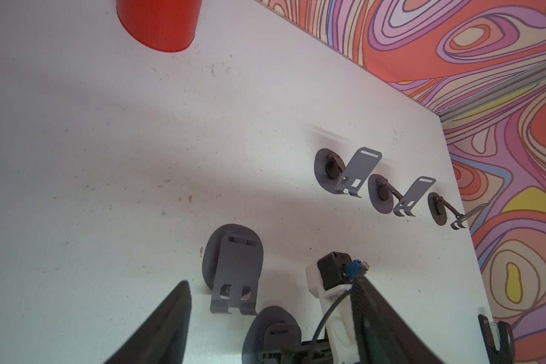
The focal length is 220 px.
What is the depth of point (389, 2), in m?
0.49
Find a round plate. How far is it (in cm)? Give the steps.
Position in the image: (328, 183)
Endpoints: (326, 190), (331, 151)
Span in pixels = sqrt((331 - 326)^2 + (190 - 151)^2) = 39 px
True span ≈ 7.4 cm
Distance = focal length * true span / span in pixels = 220 * 7.4 / 39 = 41.7 cm
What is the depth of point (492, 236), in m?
0.64
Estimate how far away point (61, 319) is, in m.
0.19
